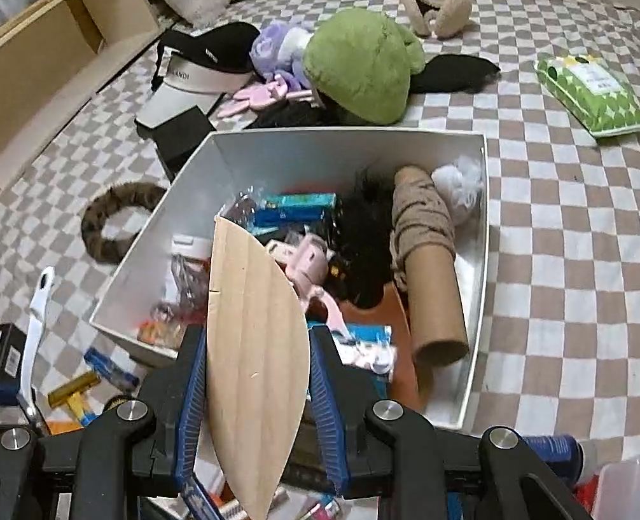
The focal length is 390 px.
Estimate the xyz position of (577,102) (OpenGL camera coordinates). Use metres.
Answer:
(0.387, 0.216, -0.448)

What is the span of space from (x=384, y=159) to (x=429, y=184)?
0.060 metres

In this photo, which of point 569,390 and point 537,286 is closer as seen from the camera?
point 569,390

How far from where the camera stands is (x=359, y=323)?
11.49 inches

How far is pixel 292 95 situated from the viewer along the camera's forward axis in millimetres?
620

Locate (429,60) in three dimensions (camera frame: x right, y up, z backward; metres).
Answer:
(0.195, 0.328, -0.584)

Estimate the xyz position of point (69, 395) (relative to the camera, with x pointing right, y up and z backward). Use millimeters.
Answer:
(-286, -166, -372)

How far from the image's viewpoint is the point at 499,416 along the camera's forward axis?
30.0cm

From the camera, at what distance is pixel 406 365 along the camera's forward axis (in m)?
0.275

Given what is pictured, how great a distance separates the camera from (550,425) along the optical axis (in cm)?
28.1

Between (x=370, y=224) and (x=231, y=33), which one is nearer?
(x=370, y=224)

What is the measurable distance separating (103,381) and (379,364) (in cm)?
32.5

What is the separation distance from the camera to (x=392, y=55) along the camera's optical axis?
49.1cm

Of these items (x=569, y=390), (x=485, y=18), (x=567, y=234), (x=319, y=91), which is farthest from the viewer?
(x=485, y=18)

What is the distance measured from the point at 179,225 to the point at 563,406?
0.428 metres

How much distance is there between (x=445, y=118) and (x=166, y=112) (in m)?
0.473

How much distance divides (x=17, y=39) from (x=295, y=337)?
1213 millimetres

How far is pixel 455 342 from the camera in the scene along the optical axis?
25.6cm

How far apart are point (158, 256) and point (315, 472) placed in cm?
26.1

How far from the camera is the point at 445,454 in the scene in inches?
2.97

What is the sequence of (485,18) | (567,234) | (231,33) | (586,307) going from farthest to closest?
1. (485,18)
2. (231,33)
3. (567,234)
4. (586,307)

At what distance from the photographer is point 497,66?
55.2 cm

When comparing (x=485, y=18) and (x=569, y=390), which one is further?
(x=485, y=18)
